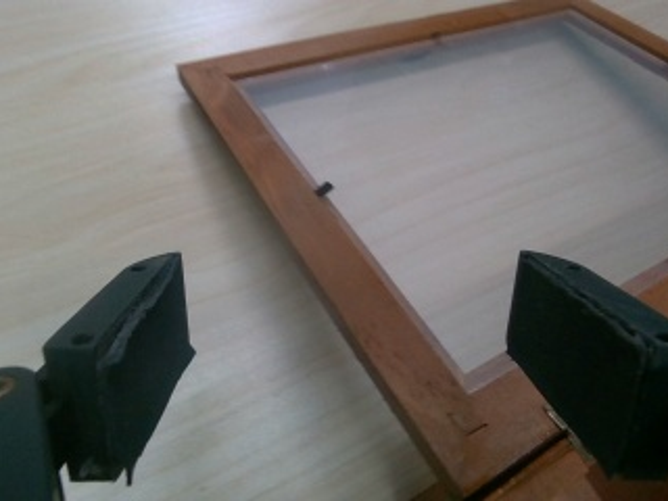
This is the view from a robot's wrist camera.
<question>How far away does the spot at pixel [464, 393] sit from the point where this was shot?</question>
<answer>11.9 cm.</answer>
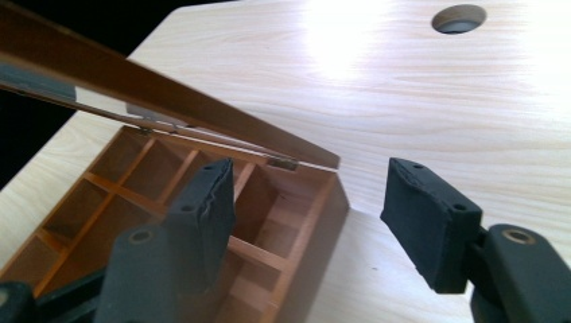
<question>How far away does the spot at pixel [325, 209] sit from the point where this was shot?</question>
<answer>18.7 cm.</answer>
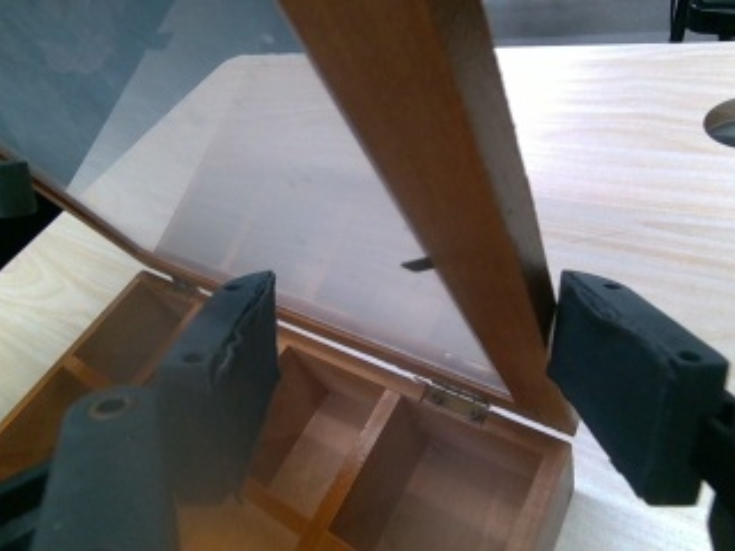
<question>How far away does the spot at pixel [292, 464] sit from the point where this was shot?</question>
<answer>24.8 cm.</answer>
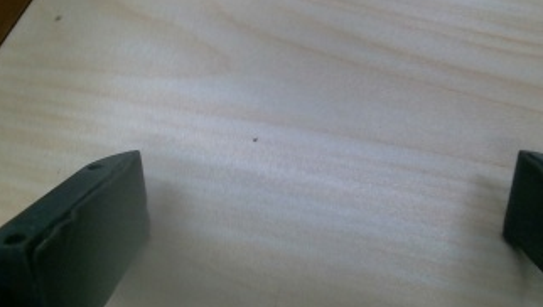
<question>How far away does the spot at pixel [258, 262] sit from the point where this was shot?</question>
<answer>10.3 cm.</answer>
